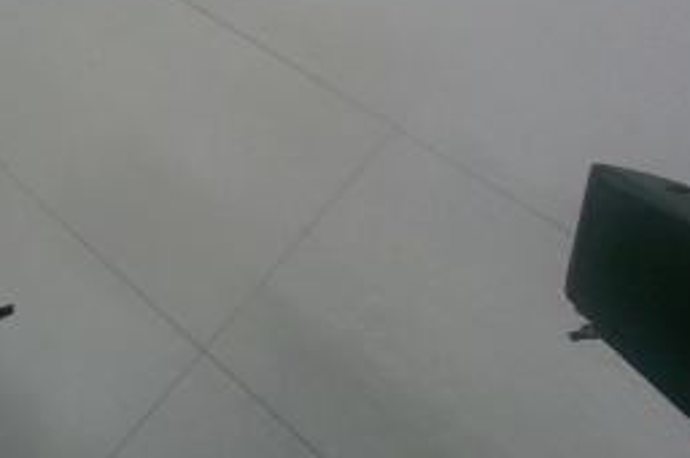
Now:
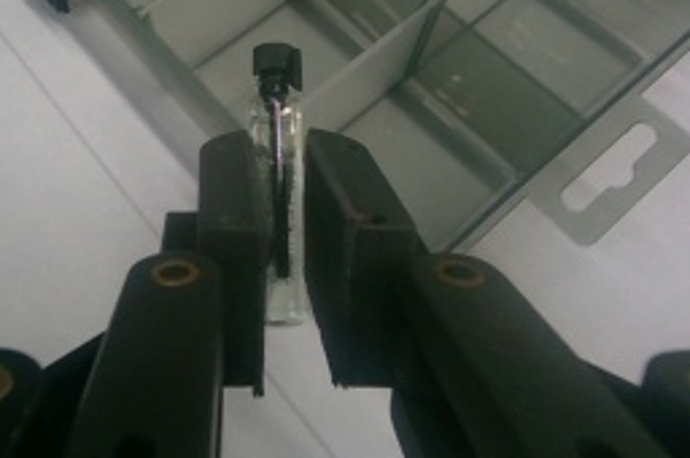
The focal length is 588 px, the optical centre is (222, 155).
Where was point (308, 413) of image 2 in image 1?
[205, 9]
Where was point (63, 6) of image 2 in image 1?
out of view
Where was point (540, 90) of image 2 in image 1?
out of view
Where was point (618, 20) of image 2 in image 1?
out of view
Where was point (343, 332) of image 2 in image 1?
on the gripper
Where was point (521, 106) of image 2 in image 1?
out of view
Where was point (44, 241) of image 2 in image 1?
out of view
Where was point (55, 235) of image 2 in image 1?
out of view
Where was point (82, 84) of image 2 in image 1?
out of view
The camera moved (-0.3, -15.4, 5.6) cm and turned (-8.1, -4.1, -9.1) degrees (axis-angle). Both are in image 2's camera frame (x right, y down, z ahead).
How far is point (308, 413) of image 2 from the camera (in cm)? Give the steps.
Same point in image 1: (205, 9)
Lens distortion: small
With the camera's turn undone = (205, 9) rotated by (8.1, 4.1, 9.1) degrees = (278, -81)
Shift in y = -81 - 413 = -494 px
Pixels from centre = -81 - 155 = -236 px
Depth = (focal length * move down - pixels from centre * move ahead) / shift = (588 * (-15.4) - (-236) * 5.6) / (-494) = (-9055.2 - (-1321.6)) / (-494) = -7733.6 / (-494) = 15.7 cm
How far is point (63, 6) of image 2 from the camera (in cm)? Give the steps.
Same point in image 1: out of view, so can't triangulate
Depth ~ 20.4 cm
